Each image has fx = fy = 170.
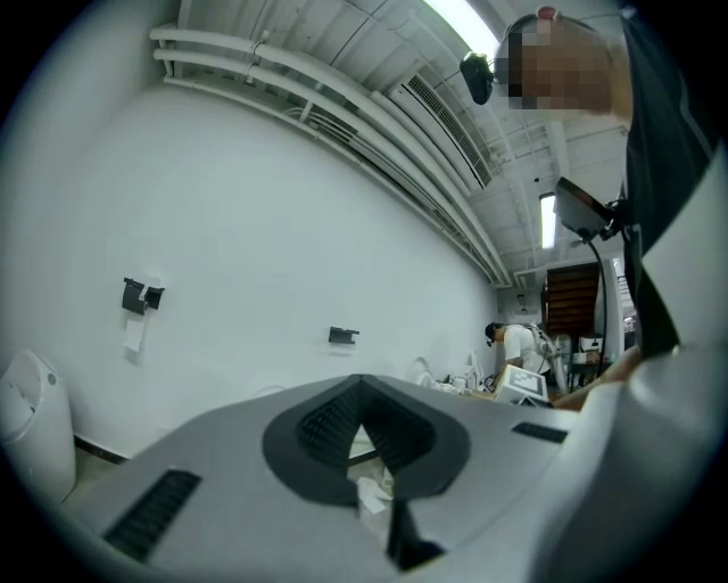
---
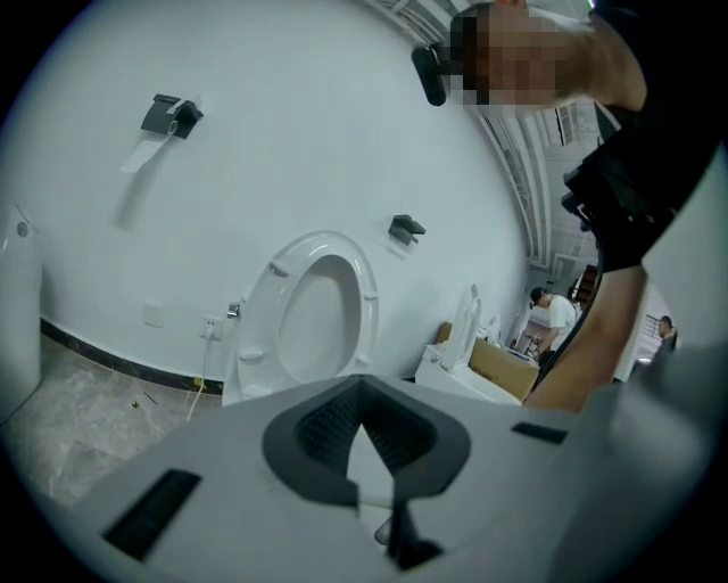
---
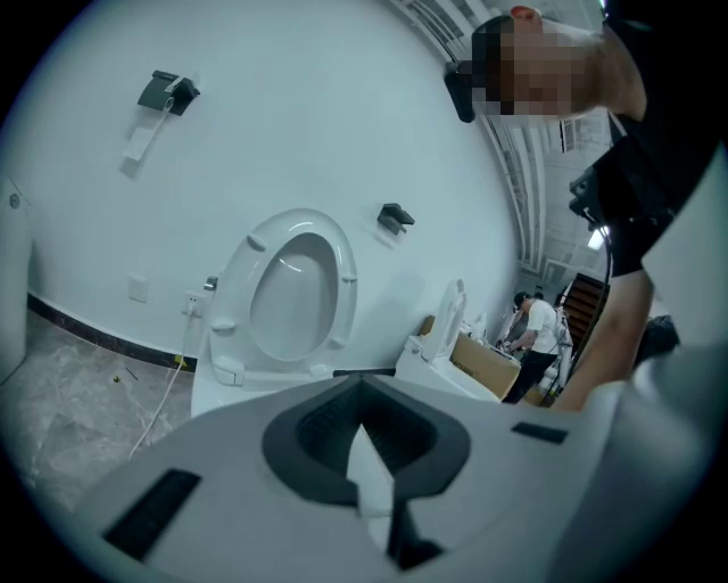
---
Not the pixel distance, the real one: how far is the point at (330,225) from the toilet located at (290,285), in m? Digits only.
0.19
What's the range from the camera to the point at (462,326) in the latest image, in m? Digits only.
1.27
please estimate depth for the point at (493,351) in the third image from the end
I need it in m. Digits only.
3.50
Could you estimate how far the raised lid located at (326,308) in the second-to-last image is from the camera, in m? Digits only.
0.45
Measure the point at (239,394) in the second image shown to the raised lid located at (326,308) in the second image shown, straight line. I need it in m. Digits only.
0.30
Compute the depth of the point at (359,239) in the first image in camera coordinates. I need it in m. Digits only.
1.33
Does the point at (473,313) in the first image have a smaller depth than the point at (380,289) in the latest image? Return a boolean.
False
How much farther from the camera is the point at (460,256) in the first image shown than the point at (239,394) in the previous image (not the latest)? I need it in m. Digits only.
2.33
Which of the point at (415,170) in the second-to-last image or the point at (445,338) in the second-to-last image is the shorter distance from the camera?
point at (415,170) in the second-to-last image
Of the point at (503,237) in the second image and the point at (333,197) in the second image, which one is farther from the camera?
point at (503,237) in the second image
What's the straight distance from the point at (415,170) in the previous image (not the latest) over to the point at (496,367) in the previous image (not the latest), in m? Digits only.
1.37
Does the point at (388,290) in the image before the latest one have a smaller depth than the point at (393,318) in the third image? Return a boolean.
True
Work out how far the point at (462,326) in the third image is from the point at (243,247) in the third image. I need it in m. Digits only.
1.48
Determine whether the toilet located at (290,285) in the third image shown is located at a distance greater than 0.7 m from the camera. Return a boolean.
False
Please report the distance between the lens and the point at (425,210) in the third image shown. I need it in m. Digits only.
1.04
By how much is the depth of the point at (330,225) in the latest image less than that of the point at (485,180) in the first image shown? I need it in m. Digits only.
0.98
